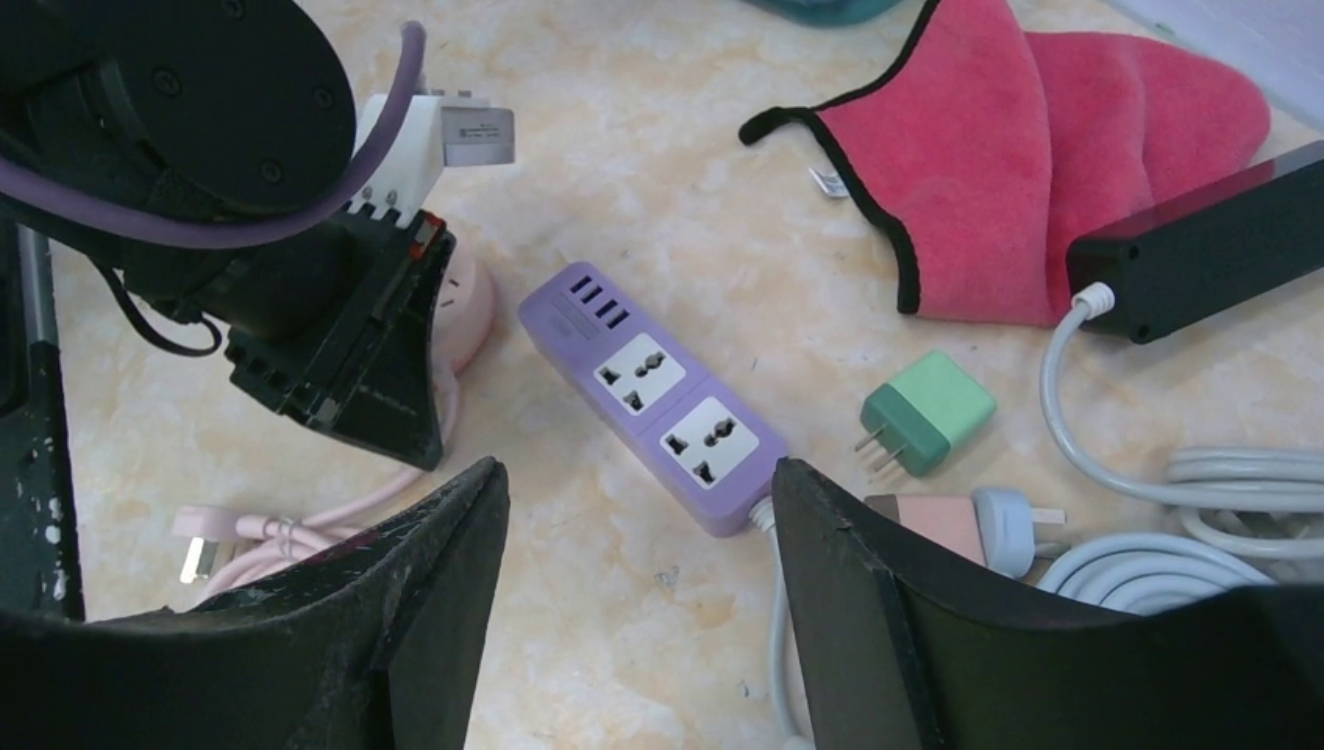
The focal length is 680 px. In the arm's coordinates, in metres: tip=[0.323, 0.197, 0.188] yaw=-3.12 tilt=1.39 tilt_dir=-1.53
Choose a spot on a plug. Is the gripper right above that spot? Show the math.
Plug: pixel (926, 410)
Going straight down, the gripper lands at: (694, 621)
Error right in the picture ≈ 0.109 m
Error up in the picture ≈ 0.083 m
Picture right, in the arm's axes = (cos(yaw), sin(yaw)) = (cos(-3.12), sin(-3.12)) = (-1.000, -0.022)
Picture up, in the arm's axes = (-sin(yaw), cos(yaw)) = (0.022, -1.000)
Move = error right × picture right + error up × picture up = 0.109 × (-1.000, -0.022) + 0.083 × (0.022, -1.000) = (-0.107, -0.085) m
New position = tip + move = (0.323, 0.197) + (-0.107, -0.085) = (0.216, 0.112) m
Length of the move = √((-0.107)² + (-0.085)²) = 0.137 m
Lined up (within 0.02 m)? 0.137 ≥ 0.02, so no
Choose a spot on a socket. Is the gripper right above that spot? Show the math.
Socket: pixel (709, 449)
Going straight down, the gripper lands at: (694, 621)
Error right in the picture ≈ 0.010 m
Error up in the picture ≈ 0.069 m
Picture right, in the arm's axes = (cos(yaw), sin(yaw)) = (cos(-3.12), sin(-3.12)) = (-1.000, -0.022)
Picture up, in the arm's axes = (-sin(yaw), cos(yaw)) = (0.022, -1.000)
Move = error right × picture right + error up × picture up = 0.010 × (-1.000, -0.022) + 0.069 × (0.022, -1.000) = (-0.008, -0.069) m
New position = tip + move = (0.323, 0.197) + (-0.008, -0.069) = (0.315, 0.128) m
Length of the move = √((-0.008)² + (-0.069)²) = 0.069 m
Lined up (within 0.02 m)? 0.069 ≥ 0.02, so no
